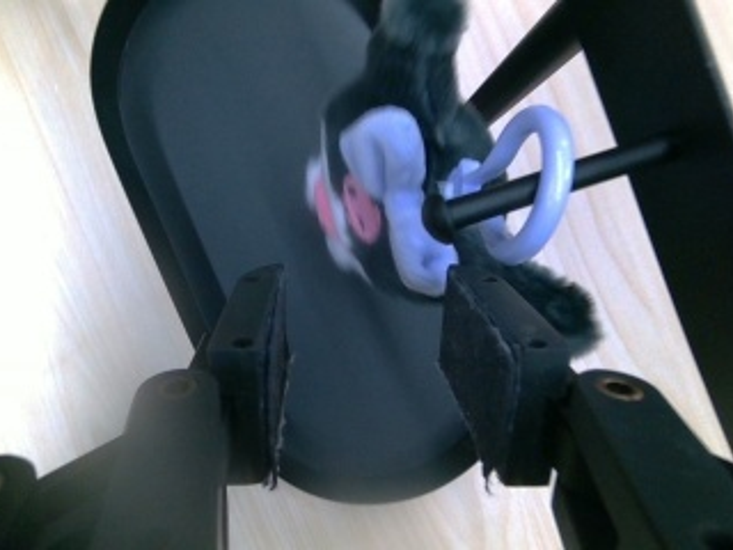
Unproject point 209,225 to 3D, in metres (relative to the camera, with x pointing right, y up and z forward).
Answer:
(-0.084, 0.026, 0.259)

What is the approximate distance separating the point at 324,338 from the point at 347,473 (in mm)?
74

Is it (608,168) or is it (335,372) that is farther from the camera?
(335,372)

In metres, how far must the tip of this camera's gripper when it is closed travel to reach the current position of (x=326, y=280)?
0.154

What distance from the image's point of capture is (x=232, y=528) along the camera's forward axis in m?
0.265

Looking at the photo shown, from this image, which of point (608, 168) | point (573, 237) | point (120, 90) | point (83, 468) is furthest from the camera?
point (573, 237)

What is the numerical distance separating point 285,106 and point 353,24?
5.6 cm

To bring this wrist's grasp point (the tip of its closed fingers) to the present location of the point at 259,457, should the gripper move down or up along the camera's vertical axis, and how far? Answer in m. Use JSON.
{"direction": "down", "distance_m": 0.020}

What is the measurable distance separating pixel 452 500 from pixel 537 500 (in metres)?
0.047

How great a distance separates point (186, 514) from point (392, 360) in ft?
0.736

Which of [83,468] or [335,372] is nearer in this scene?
[83,468]

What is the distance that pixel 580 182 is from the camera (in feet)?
0.273

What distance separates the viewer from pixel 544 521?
0.931 ft

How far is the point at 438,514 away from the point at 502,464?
0.225m

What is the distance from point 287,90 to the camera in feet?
0.856

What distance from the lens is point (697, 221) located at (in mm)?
91

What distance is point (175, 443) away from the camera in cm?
5.9

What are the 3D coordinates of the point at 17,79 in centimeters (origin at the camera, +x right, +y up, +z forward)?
(-18.7, 10.5, 24.8)

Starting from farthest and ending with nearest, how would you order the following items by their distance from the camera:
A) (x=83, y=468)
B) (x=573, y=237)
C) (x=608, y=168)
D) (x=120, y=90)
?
(x=573, y=237) > (x=120, y=90) > (x=608, y=168) > (x=83, y=468)

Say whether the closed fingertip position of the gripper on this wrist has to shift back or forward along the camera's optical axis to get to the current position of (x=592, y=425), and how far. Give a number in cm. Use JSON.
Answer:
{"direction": "back", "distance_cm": 4.8}

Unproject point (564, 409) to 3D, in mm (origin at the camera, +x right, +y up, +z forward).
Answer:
(28, -19, 73)

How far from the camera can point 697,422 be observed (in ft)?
0.955

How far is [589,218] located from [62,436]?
0.311 meters

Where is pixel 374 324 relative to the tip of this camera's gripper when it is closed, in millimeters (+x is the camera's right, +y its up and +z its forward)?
(5, -18, 156)

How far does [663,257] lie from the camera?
10.3 cm

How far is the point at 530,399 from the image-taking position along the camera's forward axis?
0.245 ft

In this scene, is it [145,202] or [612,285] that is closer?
[145,202]
